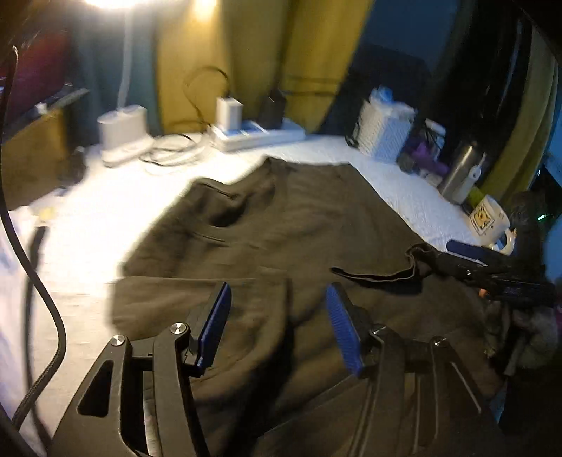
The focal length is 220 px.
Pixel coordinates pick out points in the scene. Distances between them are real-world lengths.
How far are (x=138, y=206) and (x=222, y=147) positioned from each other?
175 millimetres

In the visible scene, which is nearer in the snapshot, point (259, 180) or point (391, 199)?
point (259, 180)

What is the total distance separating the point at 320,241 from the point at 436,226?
0.256 meters

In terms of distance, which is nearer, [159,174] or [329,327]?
[329,327]

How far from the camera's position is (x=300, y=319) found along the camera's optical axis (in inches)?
7.15

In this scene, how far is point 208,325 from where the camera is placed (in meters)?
0.077

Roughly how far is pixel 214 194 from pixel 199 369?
0.201m

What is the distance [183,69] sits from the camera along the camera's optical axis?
0.866 ft

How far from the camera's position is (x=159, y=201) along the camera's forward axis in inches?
9.60

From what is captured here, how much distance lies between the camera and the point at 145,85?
0.261m

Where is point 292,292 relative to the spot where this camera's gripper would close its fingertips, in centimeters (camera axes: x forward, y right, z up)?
(6.7, 1.1, -2.2)

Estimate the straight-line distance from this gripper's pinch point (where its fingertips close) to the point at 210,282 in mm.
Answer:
77

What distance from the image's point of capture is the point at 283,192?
29.2 centimetres

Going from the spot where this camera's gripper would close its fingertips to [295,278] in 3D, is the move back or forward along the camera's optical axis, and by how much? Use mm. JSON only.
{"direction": "forward", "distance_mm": 78}

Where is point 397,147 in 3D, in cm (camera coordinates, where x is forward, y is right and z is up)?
(42.2, 27.3, 19.6)

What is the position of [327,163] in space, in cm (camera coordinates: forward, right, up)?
(36.3, 8.4, 12.0)

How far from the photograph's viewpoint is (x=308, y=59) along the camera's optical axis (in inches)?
12.28

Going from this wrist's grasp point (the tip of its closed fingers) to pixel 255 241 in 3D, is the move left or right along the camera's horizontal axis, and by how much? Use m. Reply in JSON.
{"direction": "left", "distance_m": 0.026}

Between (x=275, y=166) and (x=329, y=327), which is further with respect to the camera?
(x=275, y=166)

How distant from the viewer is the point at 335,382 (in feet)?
0.479

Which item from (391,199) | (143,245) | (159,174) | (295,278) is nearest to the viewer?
(143,245)

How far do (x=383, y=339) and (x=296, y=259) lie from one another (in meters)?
0.160

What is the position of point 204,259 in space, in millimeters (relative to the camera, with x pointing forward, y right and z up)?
(201, -73, -27)

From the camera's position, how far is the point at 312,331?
0.177m

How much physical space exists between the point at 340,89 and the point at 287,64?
4.89 inches

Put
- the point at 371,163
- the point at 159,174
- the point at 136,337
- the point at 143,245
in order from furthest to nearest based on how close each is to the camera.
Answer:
the point at 371,163, the point at 159,174, the point at 143,245, the point at 136,337

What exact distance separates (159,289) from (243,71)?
37.4 centimetres
